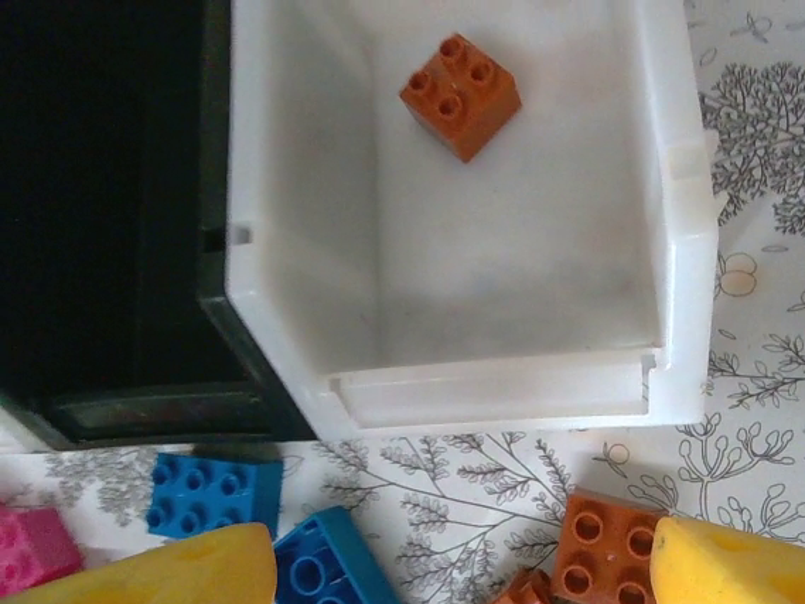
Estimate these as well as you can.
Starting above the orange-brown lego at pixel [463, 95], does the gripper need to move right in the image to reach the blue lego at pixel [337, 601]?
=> No
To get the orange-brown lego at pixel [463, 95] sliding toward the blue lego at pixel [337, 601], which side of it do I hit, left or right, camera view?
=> Right
